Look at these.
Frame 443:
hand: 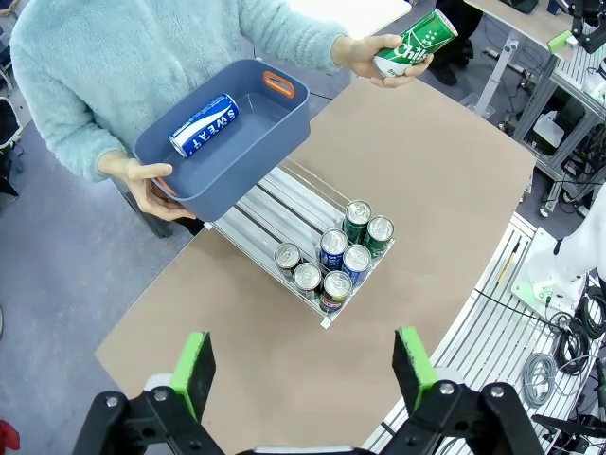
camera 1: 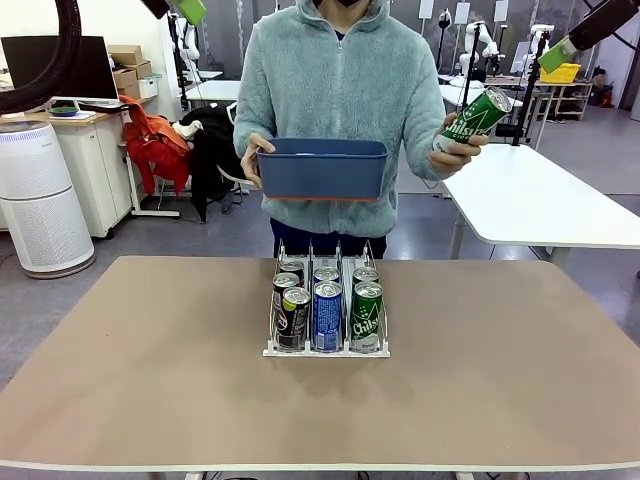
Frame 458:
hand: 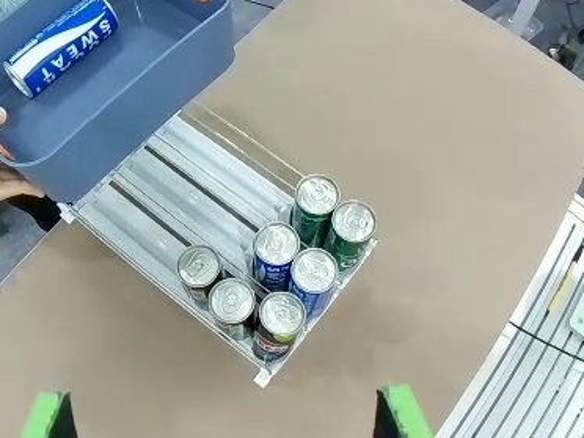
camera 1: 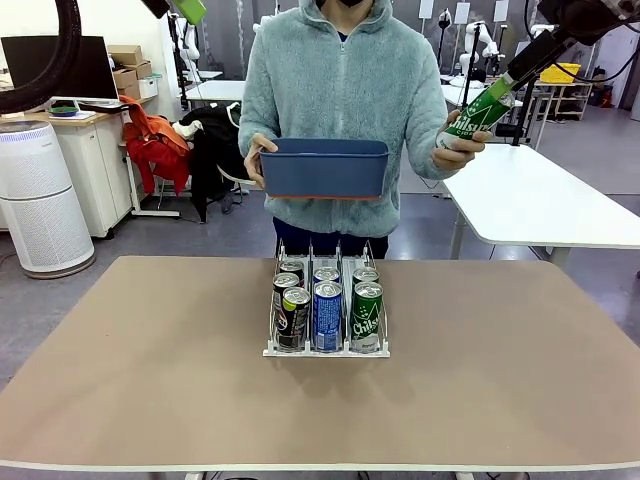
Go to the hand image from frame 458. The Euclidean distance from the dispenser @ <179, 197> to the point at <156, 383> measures 26 centimeters.
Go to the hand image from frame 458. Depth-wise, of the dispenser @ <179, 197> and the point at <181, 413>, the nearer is the point at <181, 413>.
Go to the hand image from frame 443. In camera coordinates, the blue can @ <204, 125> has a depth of 58 centimeters.
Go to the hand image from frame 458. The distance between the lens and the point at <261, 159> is 82 centimeters.
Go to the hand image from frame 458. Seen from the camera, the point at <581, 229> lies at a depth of 97 centimeters.
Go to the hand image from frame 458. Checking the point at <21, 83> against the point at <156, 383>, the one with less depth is the point at <21, 83>.
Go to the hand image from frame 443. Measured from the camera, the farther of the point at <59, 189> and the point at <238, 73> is the point at <59, 189>.
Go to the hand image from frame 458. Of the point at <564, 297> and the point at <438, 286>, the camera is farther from the point at <564, 297>.
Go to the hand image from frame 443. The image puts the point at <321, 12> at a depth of 114 centimeters.
